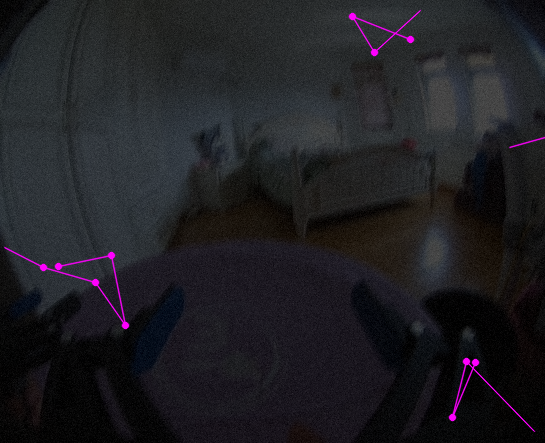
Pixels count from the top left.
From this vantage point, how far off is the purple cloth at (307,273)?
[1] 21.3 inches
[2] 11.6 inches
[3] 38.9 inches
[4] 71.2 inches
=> 2
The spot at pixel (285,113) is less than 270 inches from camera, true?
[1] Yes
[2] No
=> 1
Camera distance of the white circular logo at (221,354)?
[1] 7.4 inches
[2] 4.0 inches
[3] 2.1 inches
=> 1
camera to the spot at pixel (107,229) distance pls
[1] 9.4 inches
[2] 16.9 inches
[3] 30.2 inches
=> 3
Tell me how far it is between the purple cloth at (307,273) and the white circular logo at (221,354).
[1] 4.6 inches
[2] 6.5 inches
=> 2
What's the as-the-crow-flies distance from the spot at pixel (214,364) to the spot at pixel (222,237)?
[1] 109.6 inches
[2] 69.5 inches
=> 2
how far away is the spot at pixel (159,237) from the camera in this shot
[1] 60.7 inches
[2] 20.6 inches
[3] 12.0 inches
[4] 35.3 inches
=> 1
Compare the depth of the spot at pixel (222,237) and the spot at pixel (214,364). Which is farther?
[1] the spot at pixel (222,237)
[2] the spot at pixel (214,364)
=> 1
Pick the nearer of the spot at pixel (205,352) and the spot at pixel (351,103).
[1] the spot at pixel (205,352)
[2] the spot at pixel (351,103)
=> 1
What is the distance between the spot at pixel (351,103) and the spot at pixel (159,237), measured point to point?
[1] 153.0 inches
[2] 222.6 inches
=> 1
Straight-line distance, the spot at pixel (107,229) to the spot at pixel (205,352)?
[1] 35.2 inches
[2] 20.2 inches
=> 1
